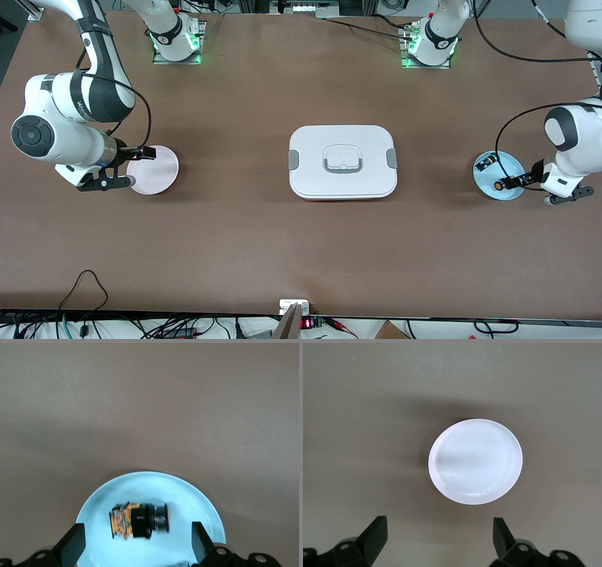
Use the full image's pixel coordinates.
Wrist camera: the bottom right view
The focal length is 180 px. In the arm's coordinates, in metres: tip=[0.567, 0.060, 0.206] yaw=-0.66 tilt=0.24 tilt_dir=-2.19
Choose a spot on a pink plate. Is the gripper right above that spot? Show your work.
Pink plate: pixel (475, 462)
Going straight down, the gripper lands at: (445, 450)
Gap right in the picture ~ 0.061 m
Gap up in the picture ~ -0.028 m
Picture right, in the arm's axes = (cos(yaw), sin(yaw)) = (cos(-0.66), sin(-0.66)) = (0.790, -0.613)
Picture up, in the arm's axes = (-sin(yaw), cos(yaw)) = (0.613, 0.790)
Move = gap right * picture right + gap up * picture up = 0.061 * (0.790, -0.613) + (-0.028) * (0.613, 0.790) = (0.031, -0.060) m
New position = tip + move = (0.567, 0.060) + (0.031, -0.060) = (0.598, 0.000) m
Length of the move = sqrt(0.031**2 + (-0.060)**2) = 0.068 m
Lined up (within 0.02 m)? 0.068 >= 0.02, so no
